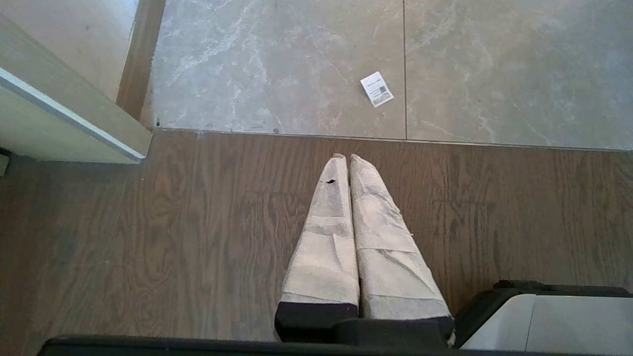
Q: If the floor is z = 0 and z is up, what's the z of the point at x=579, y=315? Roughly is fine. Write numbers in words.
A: two hundred forty-seven millimetres
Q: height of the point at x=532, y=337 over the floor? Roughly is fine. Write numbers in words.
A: two hundred thirty-seven millimetres
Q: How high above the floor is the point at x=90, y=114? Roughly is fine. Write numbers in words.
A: one hundred eighty-four millimetres
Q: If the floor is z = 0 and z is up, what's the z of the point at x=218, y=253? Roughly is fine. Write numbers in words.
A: zero millimetres
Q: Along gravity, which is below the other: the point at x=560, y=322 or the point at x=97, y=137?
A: the point at x=97, y=137
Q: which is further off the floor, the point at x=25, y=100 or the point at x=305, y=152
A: the point at x=25, y=100
